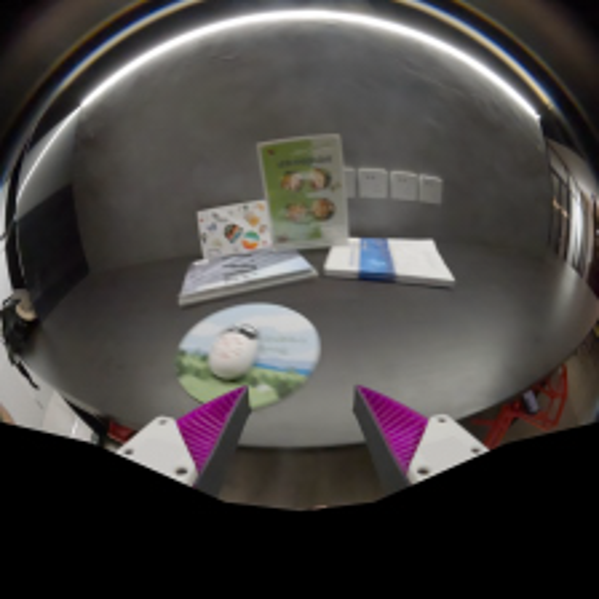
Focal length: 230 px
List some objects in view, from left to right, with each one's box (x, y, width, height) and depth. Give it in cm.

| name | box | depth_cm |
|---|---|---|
| round mouse pad | [176, 305, 145, 104] | 32.6 |
| white book | [179, 251, 139, 54] | 53.3 |
| white patterned card | [198, 201, 75, 58] | 65.9 |
| white computer mouse | [209, 324, 50, 56] | 28.3 |
| white book | [324, 238, 131, 48] | 54.6 |
| white wall socket | [345, 166, 13, 32] | 62.5 |
| white wall socket | [358, 168, 30, 30] | 61.4 |
| white wall socket | [390, 171, 30, 30] | 61.3 |
| white wall socket | [420, 174, 24, 29] | 60.7 |

